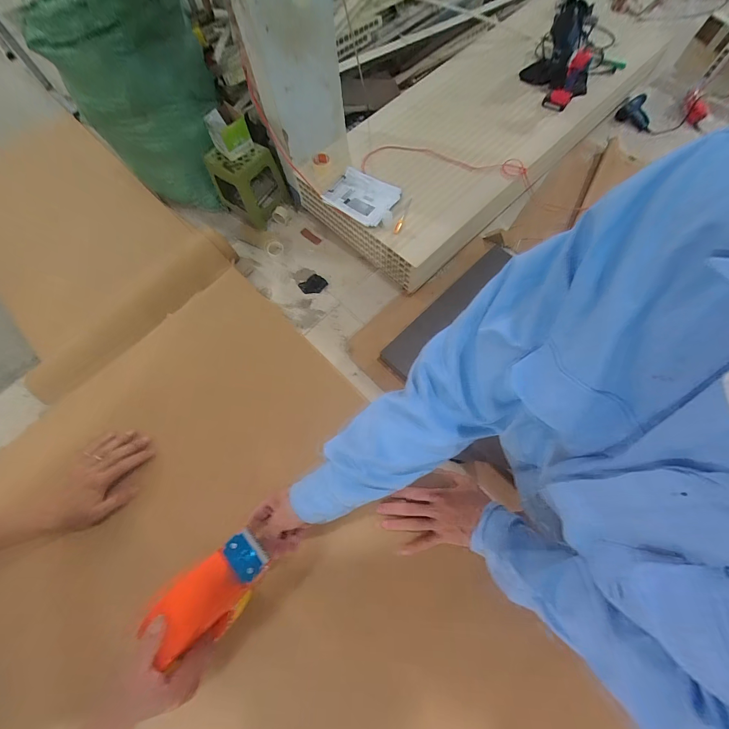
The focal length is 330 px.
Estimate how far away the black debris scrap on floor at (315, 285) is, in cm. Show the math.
Edges: (302, 293), (325, 279)
Actual size ≈ 13.6 cm
Size in the image = √((325 - 302)² + (293 - 279)²) = 27 px
Distance from the camera = focal length · actual size / size in the image = 330 · 13.6 / 27 = 166.2 cm
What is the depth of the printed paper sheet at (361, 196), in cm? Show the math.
Edges: (334, 183), (388, 215)
Actual size ≈ 29.8 cm
Size in the image = √((388 - 334)² + (215 - 183)²) = 63 px
Distance from the camera = focal length · actual size / size in the image = 330 · 29.8 / 63 = 156.1 cm
